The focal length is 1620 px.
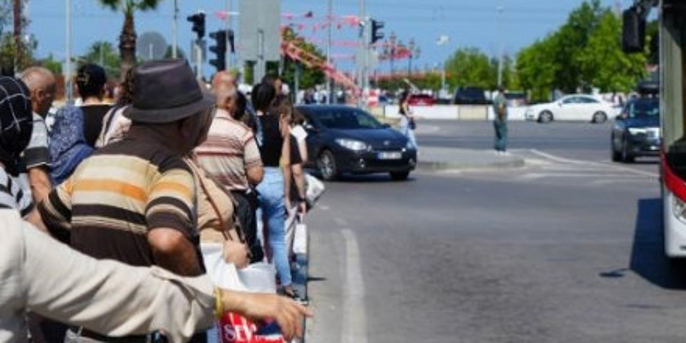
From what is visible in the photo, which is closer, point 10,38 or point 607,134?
point 10,38

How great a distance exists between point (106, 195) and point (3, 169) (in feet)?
4.73

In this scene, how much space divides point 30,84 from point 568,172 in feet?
87.6

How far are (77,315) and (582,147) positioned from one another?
48.6 meters

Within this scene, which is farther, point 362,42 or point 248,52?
point 362,42

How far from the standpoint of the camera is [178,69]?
489cm

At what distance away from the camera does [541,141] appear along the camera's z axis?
187 ft

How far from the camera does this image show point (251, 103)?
43.7 feet

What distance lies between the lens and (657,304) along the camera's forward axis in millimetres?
13613

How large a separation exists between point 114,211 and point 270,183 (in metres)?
7.77

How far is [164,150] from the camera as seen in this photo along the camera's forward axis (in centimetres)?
484

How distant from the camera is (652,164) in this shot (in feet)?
130

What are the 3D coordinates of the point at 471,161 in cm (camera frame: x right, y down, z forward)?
(291, -23, 3696)

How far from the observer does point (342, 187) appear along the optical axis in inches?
1142

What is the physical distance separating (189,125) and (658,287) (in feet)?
34.3

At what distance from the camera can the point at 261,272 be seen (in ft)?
16.3

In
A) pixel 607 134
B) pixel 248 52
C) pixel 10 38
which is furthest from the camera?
pixel 607 134

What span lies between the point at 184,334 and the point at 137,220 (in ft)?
3.62

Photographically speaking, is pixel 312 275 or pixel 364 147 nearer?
pixel 312 275

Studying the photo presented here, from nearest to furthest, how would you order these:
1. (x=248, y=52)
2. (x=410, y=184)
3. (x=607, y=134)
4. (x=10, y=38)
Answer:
(x=248, y=52), (x=410, y=184), (x=10, y=38), (x=607, y=134)

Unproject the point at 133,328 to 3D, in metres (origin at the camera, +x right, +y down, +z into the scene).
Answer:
(-0.46, 0.34, 3.53)

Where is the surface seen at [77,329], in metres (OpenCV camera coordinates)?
(-0.79, 0.47, 4.74)

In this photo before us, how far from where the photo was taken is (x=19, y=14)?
5444 centimetres
